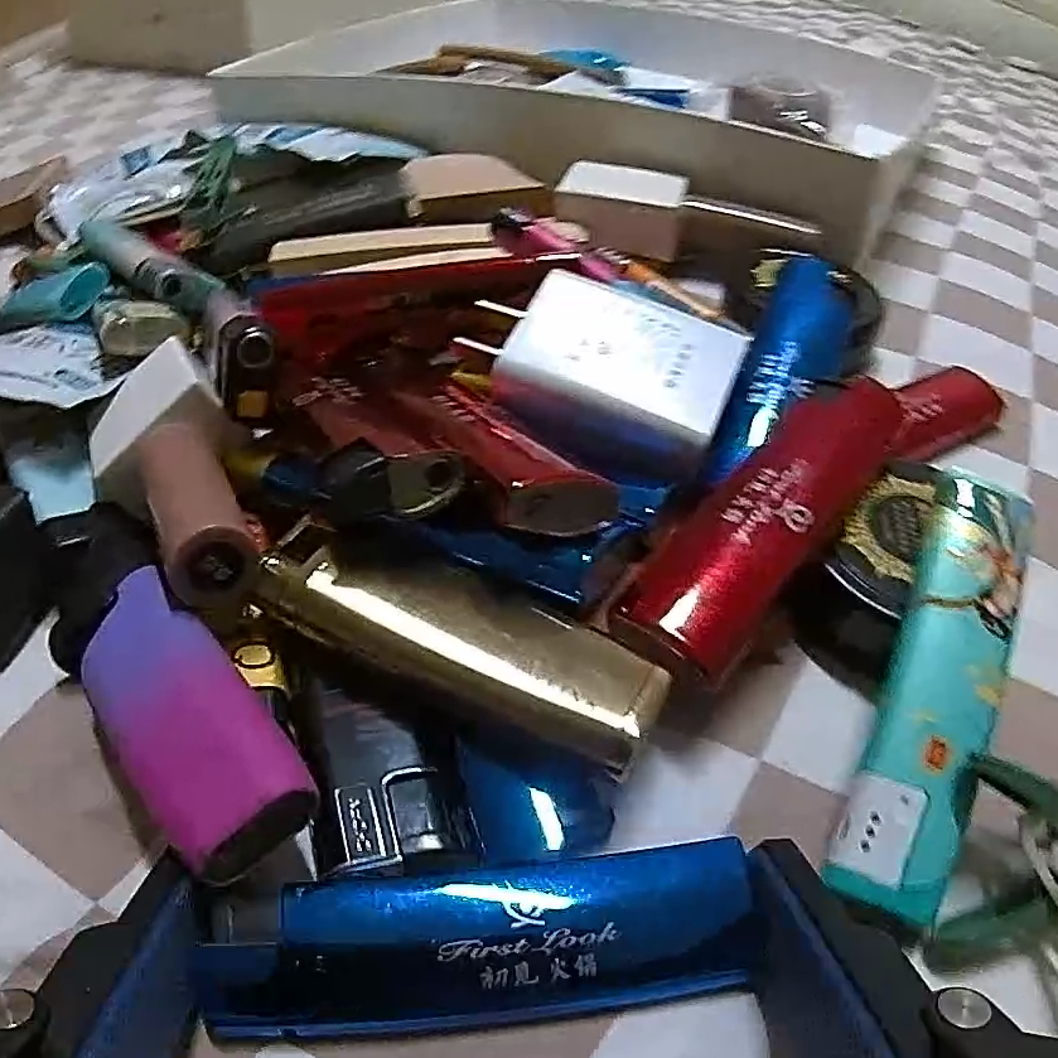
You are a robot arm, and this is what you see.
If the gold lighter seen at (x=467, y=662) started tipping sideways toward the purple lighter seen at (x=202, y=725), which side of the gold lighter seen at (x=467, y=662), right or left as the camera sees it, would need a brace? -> Left
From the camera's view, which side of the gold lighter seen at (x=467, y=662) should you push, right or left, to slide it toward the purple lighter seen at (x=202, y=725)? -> Right
